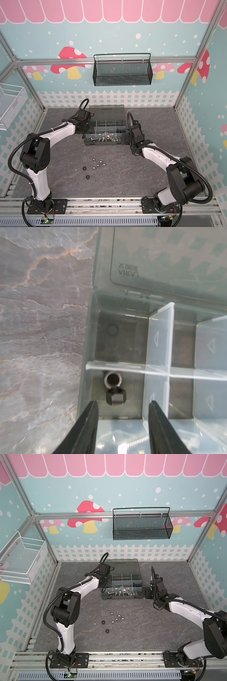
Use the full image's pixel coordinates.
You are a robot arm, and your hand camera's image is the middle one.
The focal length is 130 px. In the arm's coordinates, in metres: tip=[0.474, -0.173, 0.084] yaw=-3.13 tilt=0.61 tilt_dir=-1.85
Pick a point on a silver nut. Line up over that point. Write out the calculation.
Silver nut: at (113, 380)
Spot straight below the gripper: (112, 390)
Offset right in the picture: about 0.002 m
Offset up in the picture: about 0.009 m
Picture right, in the arm's axes = (cos(yaw), sin(yaw)) = (cos(-3.13), sin(-3.13)) = (-1.000, -0.012)
Picture up, in the arm's axes = (-sin(yaw), cos(yaw)) = (0.012, -1.000)
Move = offset right * picture right + offset up * picture up = 0.002 * (-1.000, -0.012) + 0.009 * (0.012, -1.000) = (-0.002, -0.009) m
Target = tip + move = (0.474, -0.173) + (-0.002, -0.009) = (0.472, -0.182) m
Length of the move = sqrt((-0.002)^2 + (-0.009)^2) = 0.009 m
Lined up to begin with (within 0.02 m)? 0.009 < 0.02, so yes
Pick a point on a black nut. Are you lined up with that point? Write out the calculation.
Black nut: at (116, 397)
Spot straight below the gripper: (112, 390)
Offset right in the picture: about 0.004 m
Offset up in the picture: about -0.006 m
Picture right, in the arm's axes = (cos(yaw), sin(yaw)) = (cos(-3.13), sin(-3.13)) = (-1.000, -0.012)
Picture up, in the arm's axes = (-sin(yaw), cos(yaw)) = (0.012, -1.000)
Move = offset right * picture right + offset up * picture up = 0.004 * (-1.000, -0.012) + (-0.006) * (0.012, -1.000) = (-0.004, 0.006) m
Target = tip + move = (0.474, -0.173) + (-0.004, 0.006) = (0.470, -0.167) m
Length of the move = sqrt((-0.004)^2 + 0.006^2) = 0.007 m
Lined up (within 0.02 m)? 0.007 < 0.02, so yes
